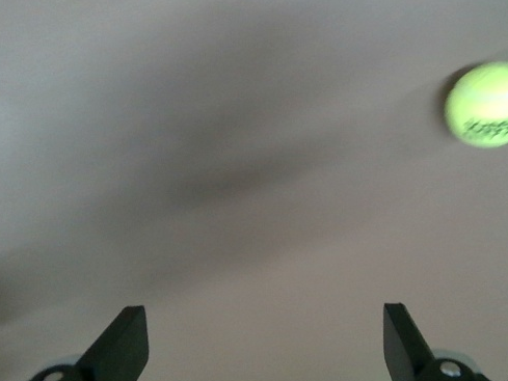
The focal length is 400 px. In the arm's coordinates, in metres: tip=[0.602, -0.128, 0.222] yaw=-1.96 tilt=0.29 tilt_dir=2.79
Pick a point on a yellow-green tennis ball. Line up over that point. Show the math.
Yellow-green tennis ball: pixel (493, 102)
Going straight down, the gripper lands at: (274, 131)
Gap right in the image ≈ 0.173 m
Gap up in the image ≈ 0.039 m
Image right, in the arm's axes = (cos(yaw), sin(yaw)) = (cos(-1.96), sin(-1.96)) = (-0.379, -0.925)
Image up, in the arm's axes = (-sin(yaw), cos(yaw)) = (0.925, -0.379)
Move = gap right × image right + gap up × image up = 0.173 × (-0.379, -0.925) + 0.039 × (0.925, -0.379) = (-0.029, -0.175) m
New position = tip + move = (0.602, -0.128) + (-0.029, -0.175) = (0.573, -0.303) m
Length of the move = √((-0.029)² + (-0.175)²) = 0.177 m
Lined up already (within 0.02 m)? 0.177 ≥ 0.02, so no
